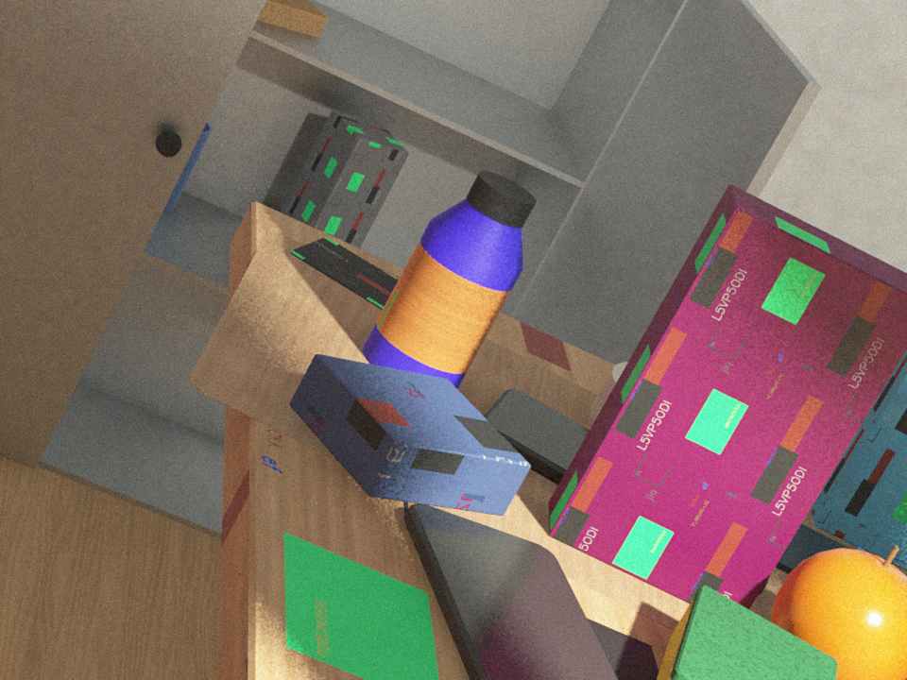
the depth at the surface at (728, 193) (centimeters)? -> ~111.3 cm
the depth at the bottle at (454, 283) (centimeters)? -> ~119.9 cm
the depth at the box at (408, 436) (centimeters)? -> ~108.2 cm
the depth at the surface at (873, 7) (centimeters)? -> ~395.3 cm
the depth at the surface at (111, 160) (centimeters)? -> ~275.3 cm
